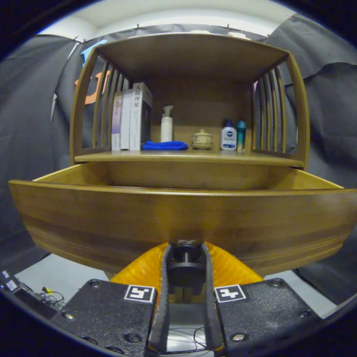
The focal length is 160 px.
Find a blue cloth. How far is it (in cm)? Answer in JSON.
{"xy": [164, 145], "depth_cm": 49.2}
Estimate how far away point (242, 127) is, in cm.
57.4
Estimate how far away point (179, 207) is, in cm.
13.2
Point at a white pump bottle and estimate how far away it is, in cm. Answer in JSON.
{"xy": [166, 124], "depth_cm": 56.7}
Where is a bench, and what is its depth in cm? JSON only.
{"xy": [189, 158], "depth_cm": 30.6}
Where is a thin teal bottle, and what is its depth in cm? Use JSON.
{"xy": [241, 135], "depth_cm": 58.9}
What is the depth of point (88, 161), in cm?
32.2
